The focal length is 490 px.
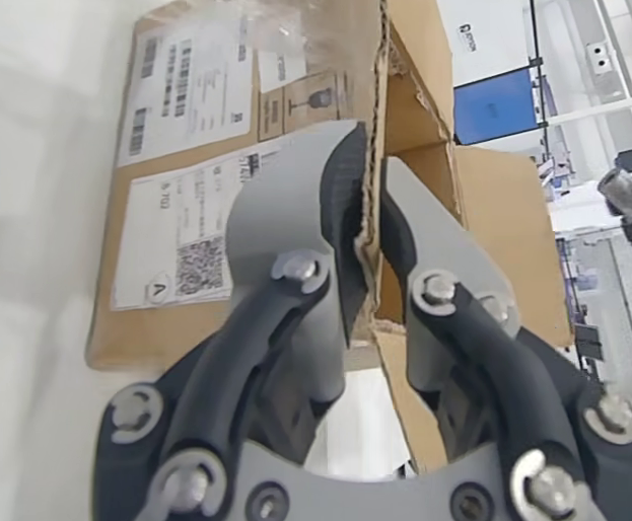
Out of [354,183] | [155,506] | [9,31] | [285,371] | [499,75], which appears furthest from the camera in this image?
[499,75]

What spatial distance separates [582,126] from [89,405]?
6937 mm

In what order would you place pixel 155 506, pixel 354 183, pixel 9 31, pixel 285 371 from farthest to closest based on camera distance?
pixel 9 31, pixel 354 183, pixel 285 371, pixel 155 506

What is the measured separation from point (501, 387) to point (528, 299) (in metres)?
0.489

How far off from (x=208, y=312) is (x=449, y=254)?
17.6cm

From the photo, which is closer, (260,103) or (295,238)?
(295,238)

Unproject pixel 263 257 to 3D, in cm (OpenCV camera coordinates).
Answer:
(-1.0, -0.1, 10.0)

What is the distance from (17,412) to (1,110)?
0.475ft

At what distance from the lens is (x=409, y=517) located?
0.064 meters

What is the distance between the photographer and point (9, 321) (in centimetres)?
24.7

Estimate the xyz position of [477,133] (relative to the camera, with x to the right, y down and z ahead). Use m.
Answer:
(1.611, -1.251, 4.594)

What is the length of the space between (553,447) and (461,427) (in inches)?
0.89

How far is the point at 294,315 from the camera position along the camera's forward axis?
0.289 feet

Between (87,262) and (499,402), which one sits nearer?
(499,402)

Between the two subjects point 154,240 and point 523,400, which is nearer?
point 523,400

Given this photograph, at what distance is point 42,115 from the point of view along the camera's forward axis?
267 millimetres

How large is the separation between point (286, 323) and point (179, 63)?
271 millimetres

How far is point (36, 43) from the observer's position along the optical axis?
0.872ft

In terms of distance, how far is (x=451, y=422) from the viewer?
9.2cm

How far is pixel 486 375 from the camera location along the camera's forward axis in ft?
0.251

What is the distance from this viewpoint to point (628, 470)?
0.216 feet

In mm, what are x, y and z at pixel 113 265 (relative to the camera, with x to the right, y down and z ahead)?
(-112, 2, 285)

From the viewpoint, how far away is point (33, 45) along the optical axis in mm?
265
